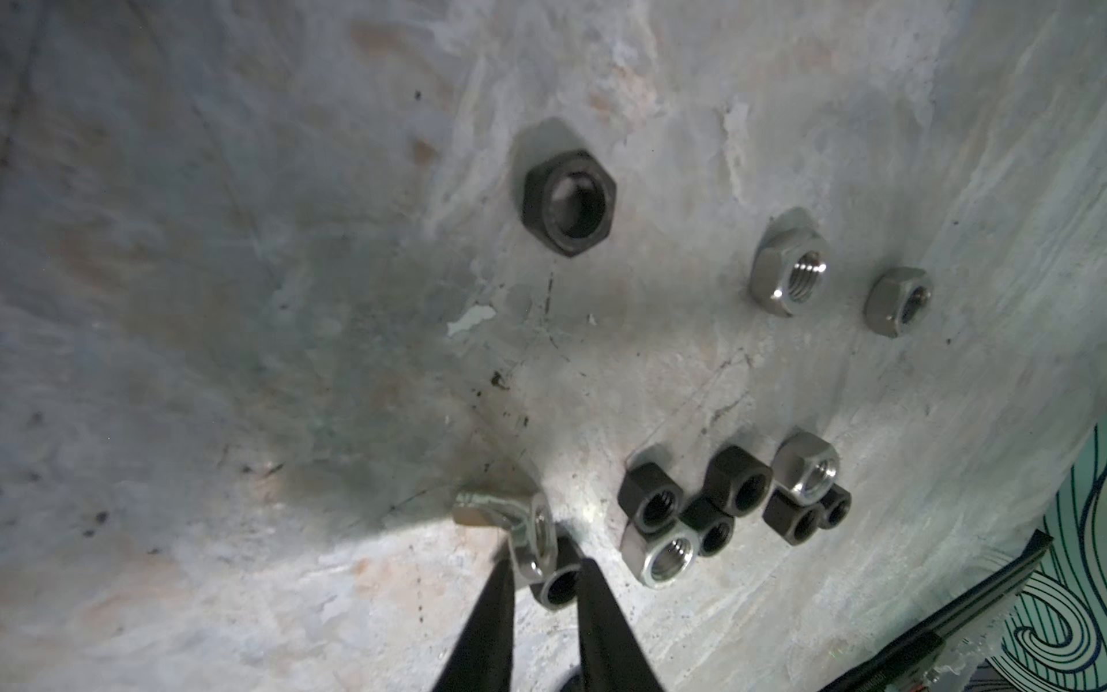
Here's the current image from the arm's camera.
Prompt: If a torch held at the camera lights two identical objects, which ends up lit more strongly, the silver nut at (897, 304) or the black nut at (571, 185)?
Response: The black nut

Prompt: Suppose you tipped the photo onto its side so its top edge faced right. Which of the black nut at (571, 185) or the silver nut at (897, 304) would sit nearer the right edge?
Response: The black nut

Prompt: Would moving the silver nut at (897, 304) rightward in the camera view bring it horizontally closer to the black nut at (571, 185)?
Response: No

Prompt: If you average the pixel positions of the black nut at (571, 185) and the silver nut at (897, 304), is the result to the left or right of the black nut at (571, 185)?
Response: Right

